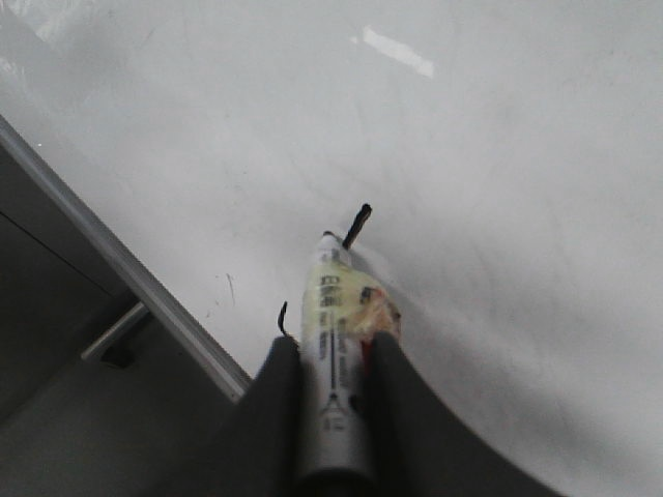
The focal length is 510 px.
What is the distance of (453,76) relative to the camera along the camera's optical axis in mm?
172

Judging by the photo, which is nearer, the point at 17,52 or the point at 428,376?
the point at 428,376

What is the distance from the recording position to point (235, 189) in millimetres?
250

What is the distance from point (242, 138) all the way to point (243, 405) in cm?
17.6

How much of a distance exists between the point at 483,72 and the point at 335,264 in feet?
0.265

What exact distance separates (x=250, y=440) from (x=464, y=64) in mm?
140

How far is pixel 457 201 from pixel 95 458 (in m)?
1.355

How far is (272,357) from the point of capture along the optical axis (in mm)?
101

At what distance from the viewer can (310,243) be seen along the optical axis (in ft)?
0.743

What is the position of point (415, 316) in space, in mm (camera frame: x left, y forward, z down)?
(-32, 200, 31)

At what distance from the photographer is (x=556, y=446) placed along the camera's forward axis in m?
0.175

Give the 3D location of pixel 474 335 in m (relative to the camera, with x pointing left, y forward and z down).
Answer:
(-0.051, 0.185, 0.036)

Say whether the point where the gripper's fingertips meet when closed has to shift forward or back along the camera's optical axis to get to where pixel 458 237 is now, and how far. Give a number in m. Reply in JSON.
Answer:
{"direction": "forward", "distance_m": 0.065}

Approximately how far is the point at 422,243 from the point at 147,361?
1250 millimetres

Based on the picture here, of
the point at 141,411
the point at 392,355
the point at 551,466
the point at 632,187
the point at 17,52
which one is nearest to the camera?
the point at 392,355

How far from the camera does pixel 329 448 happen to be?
0.087 m

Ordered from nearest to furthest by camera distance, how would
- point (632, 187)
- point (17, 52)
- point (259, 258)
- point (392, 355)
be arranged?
point (392, 355), point (632, 187), point (259, 258), point (17, 52)

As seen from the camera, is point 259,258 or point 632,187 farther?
point 259,258

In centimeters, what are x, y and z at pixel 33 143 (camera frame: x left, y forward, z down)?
(22.6, 38.3, -7.0)

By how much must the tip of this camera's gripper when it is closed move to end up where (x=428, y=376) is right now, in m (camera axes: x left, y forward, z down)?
(-0.036, 0.084, 0.023)

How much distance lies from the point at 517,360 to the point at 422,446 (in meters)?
0.118

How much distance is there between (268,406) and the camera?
83 mm

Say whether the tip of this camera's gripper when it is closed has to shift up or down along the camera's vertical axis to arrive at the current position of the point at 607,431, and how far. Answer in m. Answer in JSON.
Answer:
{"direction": "down", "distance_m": 0.030}

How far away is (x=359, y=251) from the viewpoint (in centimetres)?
21.0

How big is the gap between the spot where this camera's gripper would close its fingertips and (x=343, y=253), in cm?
4.8

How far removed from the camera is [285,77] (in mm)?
218

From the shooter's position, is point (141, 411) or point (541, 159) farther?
point (141, 411)
